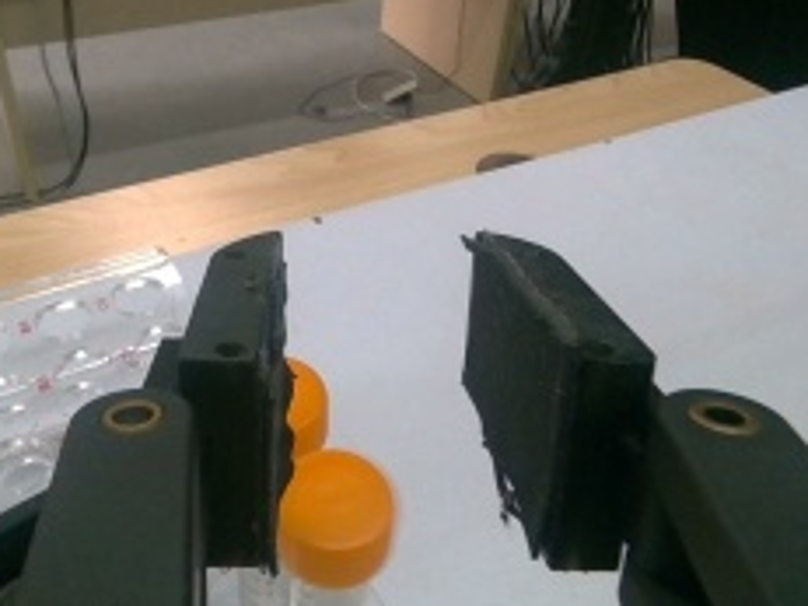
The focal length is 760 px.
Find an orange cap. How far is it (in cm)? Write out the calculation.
Pixel: (334, 541)
Endpoints: (330, 587), (342, 455)
Apparent span = sqrt((342 - 330)^2 + (587 - 455)^2) = 133 px
Physical span ≈ 2.0 cm
Depth = focal length * physical span / apparent span = 760 * 2.0 / 133 = 11.4 cm
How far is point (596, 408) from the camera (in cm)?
7.5
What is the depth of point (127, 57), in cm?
216.7
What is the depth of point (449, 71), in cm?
202.6
